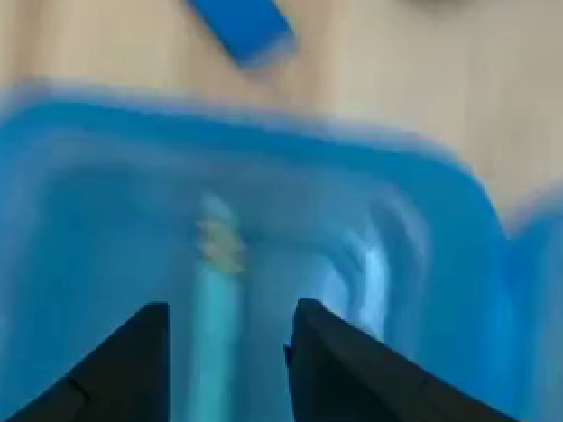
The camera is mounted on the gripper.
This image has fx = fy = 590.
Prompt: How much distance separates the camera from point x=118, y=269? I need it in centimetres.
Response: 16.8 centimeters

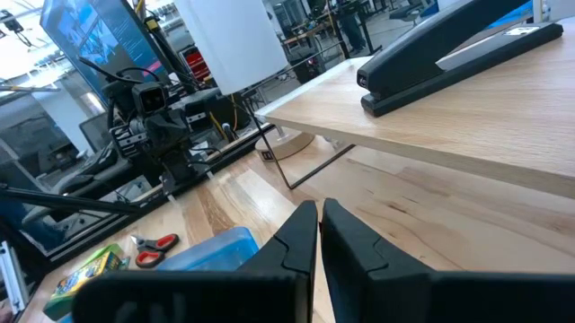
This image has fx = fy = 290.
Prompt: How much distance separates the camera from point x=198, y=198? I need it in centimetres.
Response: 65.0 centimeters

